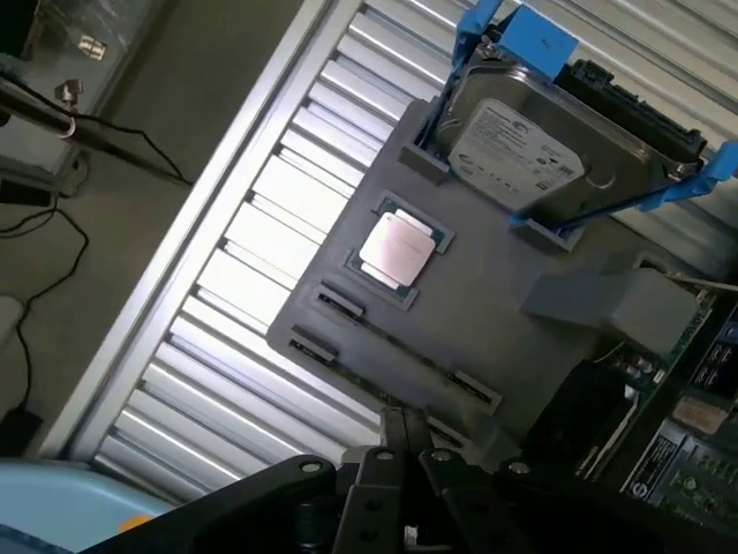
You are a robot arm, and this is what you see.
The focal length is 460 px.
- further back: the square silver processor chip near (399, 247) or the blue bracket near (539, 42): the square silver processor chip
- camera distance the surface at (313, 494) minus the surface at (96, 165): -108 centimetres
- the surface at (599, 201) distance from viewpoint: 23 centimetres
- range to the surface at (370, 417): 33 centimetres
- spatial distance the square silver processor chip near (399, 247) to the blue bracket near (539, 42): 16 centimetres
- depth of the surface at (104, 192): 118 centimetres
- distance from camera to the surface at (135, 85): 115 centimetres
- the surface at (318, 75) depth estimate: 33 centimetres
